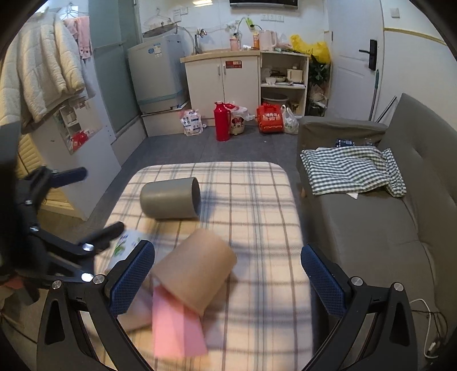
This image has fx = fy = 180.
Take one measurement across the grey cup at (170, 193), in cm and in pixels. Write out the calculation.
Physical span ~ 7.3 cm
Edge pixels: (170, 179), (170, 220)
Apparent span = 220 - 179 = 41 px
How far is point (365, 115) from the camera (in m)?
0.95
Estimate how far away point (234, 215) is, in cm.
32.0
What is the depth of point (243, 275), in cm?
23.9
